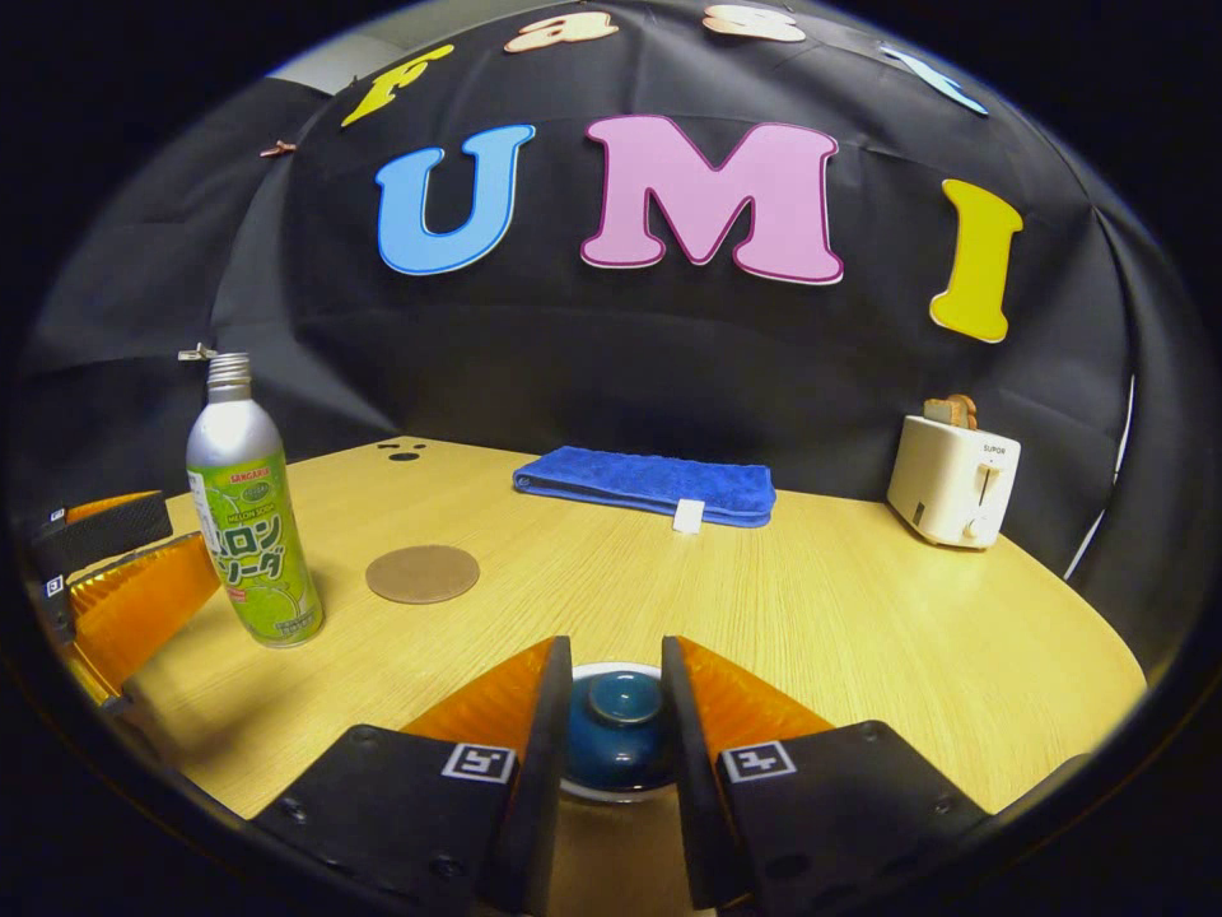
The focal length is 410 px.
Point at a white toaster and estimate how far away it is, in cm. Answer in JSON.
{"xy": [954, 482], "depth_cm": 38.0}
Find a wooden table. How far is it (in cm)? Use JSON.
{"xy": [880, 611], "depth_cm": 27.9}
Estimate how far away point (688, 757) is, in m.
0.069
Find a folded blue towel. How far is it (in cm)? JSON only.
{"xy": [644, 487], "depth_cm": 57.0}
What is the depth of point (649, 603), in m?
0.307
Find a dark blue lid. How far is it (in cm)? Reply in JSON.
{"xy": [621, 720], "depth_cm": 10.6}
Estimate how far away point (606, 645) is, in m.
0.249
